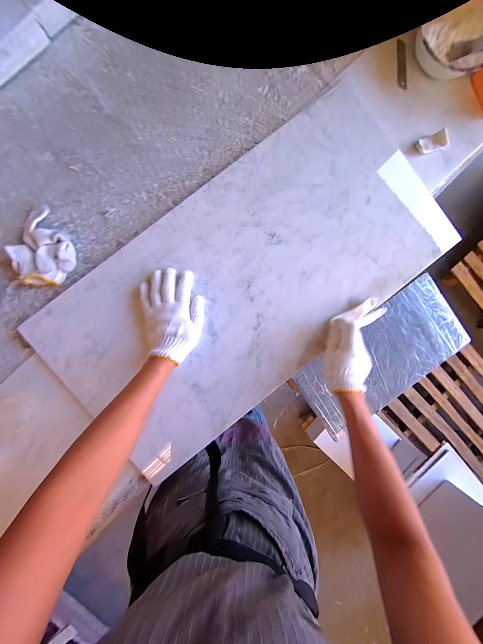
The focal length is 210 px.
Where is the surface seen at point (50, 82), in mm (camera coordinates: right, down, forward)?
(-362, -456, 401)

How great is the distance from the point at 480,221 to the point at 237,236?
5.348ft

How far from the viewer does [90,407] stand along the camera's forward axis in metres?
0.407

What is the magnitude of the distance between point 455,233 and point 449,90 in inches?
11.97

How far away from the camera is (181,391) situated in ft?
1.364

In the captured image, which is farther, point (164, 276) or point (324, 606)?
point (324, 606)

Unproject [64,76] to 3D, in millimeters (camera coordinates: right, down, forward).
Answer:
(-339, -469, 403)

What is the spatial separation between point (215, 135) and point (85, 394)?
1.879ft

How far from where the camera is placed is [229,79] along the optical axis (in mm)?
426

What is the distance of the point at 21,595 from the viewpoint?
0.497 feet

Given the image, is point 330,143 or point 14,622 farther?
point 330,143

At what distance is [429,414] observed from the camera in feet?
3.750

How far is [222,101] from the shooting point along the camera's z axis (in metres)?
0.426

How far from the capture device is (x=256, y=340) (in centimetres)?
42.1

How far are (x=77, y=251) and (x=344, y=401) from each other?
56.7 centimetres

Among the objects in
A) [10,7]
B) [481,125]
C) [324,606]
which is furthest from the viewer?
[324,606]

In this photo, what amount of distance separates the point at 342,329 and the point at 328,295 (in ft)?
0.250

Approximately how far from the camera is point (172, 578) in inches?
9.46

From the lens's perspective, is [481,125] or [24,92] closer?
[24,92]

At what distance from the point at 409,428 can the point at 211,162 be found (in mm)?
1519

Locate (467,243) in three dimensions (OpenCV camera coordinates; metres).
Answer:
(1.289, -0.447, 1.202)

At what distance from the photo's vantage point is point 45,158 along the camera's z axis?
0.411m

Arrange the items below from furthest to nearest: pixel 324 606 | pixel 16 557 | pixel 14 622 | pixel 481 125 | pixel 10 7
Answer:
pixel 324 606 → pixel 481 125 → pixel 10 7 → pixel 16 557 → pixel 14 622
